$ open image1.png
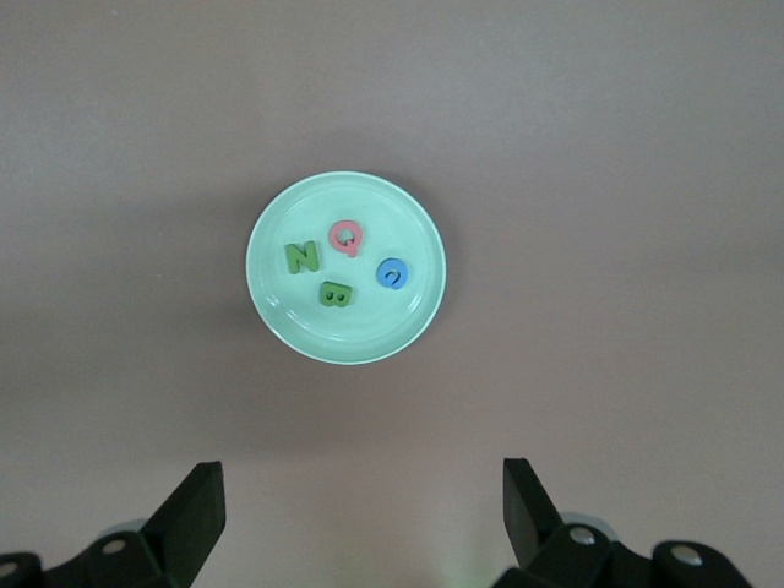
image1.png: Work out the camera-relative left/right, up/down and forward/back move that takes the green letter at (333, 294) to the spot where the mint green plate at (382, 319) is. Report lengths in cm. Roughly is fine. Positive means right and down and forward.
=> (+5, +3, +1)
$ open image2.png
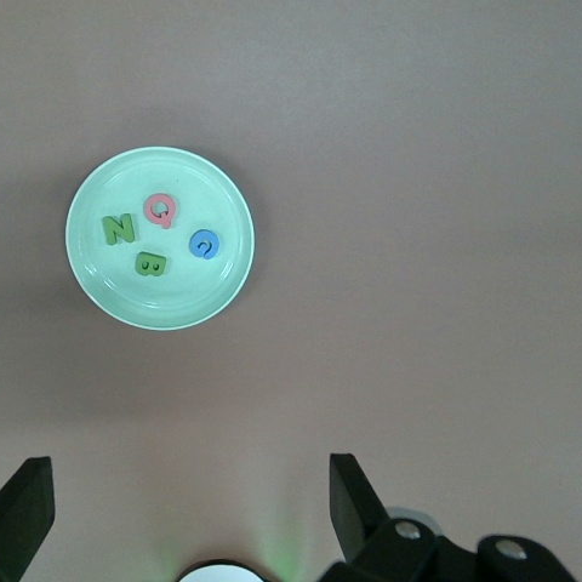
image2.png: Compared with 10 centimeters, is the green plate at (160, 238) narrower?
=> No
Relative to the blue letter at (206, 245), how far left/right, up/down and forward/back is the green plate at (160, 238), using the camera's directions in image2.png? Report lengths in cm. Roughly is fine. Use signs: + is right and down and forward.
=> (-5, -1, +0)
